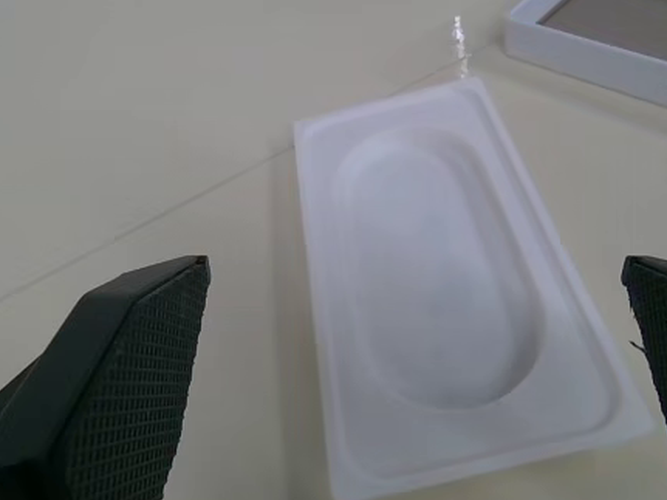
### how far the surface at (331,468) from the surface at (82,254)
Options: 663 mm | 138 mm | 303 mm
138 mm

### does the surface at (279,231) sit further than 110 mm away from the lens
Options: No | Yes
Yes

### Which of the two, the surface at (400,144) or the surface at (500,253), is further from the camera?
Options: the surface at (400,144) | the surface at (500,253)
the surface at (400,144)

### what depth is the surface at (331,468) at
Options: 325 mm | 166 mm
166 mm

### What is the distance between the camera and the surface at (82,254)?
Options: 532 mm | 245 mm | 113 mm
245 mm

### Find the distance between the surface at (124,296) and the camera.
Options: 136 mm | 77 mm
77 mm

